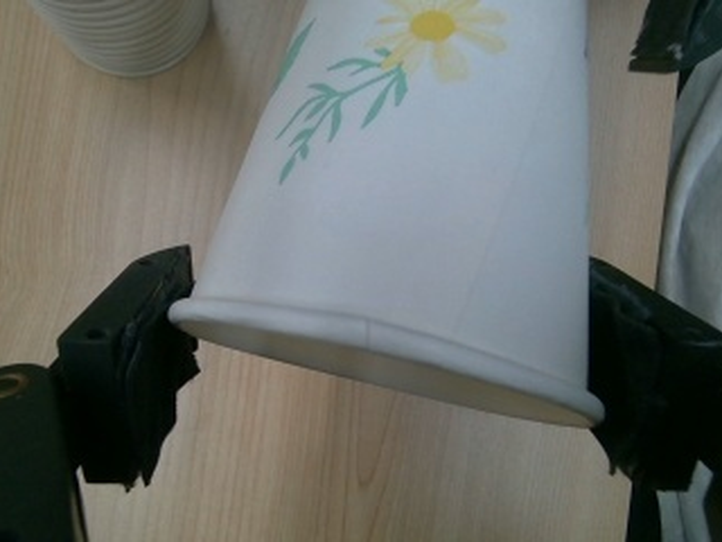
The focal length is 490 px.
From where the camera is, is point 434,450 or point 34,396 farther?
point 434,450

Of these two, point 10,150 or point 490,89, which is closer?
point 490,89

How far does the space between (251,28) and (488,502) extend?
249mm

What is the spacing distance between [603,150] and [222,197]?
18.6 centimetres

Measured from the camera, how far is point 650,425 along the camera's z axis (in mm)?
69

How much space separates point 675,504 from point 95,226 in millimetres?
322

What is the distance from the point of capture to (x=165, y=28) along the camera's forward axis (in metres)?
0.197

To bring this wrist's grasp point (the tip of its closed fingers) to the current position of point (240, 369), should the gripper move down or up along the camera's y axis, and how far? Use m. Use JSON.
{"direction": "down", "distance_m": 0.038}

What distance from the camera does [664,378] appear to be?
0.066 metres

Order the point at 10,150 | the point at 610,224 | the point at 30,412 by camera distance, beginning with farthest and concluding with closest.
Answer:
the point at 610,224 > the point at 10,150 > the point at 30,412

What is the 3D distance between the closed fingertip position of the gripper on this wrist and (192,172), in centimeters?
14.2

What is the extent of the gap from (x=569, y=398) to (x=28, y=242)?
0.756ft

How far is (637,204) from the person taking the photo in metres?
0.252

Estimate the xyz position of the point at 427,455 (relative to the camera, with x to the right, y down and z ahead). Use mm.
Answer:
(30, 85, 229)

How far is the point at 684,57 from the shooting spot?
0.318 feet

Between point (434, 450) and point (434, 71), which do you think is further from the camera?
point (434, 450)

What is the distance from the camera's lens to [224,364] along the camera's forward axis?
0.217 m

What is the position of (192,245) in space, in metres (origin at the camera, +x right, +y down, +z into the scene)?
(-0.078, -0.012, 0.219)

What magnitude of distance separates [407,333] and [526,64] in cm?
4.5

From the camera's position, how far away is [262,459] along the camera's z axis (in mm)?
217

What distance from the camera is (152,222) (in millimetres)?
216

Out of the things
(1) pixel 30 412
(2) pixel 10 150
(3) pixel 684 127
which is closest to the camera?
(1) pixel 30 412

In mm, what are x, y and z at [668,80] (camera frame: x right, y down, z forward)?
(153, -96, 259)

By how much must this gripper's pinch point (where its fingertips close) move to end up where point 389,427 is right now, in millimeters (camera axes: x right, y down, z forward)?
(13, 66, 114)

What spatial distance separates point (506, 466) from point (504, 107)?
0.679 ft

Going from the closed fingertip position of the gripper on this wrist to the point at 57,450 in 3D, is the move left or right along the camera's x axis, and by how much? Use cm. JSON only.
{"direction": "left", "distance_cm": 3.4}

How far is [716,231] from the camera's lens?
24.8 cm
